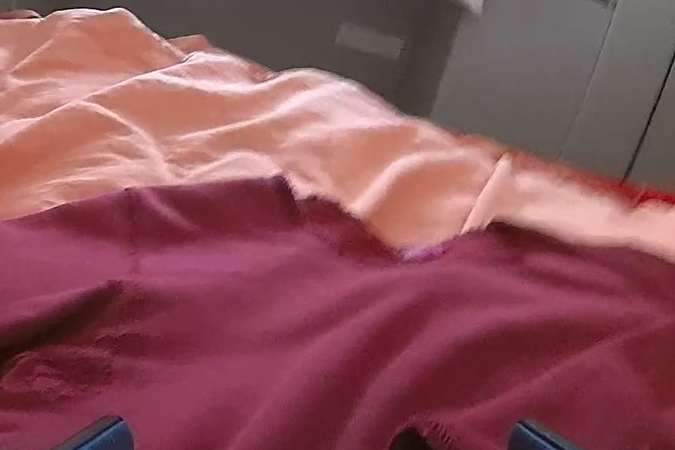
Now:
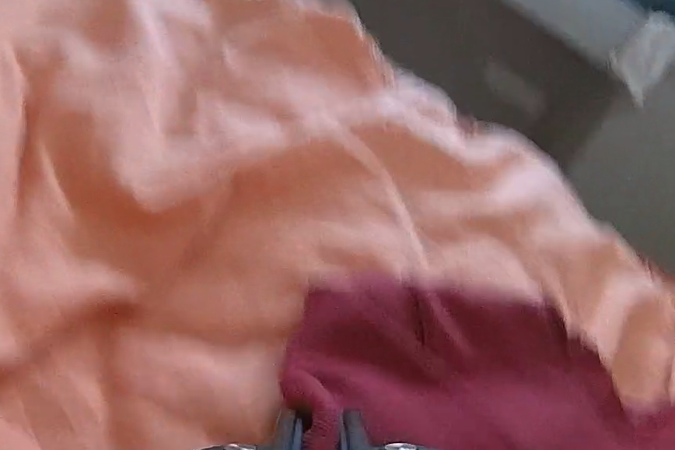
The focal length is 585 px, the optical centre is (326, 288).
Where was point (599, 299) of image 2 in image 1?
[378, 174]
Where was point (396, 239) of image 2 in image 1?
[141, 168]
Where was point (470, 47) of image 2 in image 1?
[316, 15]
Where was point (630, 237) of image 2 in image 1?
[516, 143]
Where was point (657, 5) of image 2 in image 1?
out of view
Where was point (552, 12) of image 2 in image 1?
out of view
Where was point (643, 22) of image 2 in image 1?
out of view
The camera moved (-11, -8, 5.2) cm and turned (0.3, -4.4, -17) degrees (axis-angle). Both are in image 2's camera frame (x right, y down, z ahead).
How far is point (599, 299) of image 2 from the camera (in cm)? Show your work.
In image 1: (378, 174)
Lens distortion: too large to triangulate
Estimated depth ≈ 40.5 cm
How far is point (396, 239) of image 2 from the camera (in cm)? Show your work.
In image 1: (141, 168)
Lens distortion: too large to triangulate
Estimated depth ≈ 32.3 cm
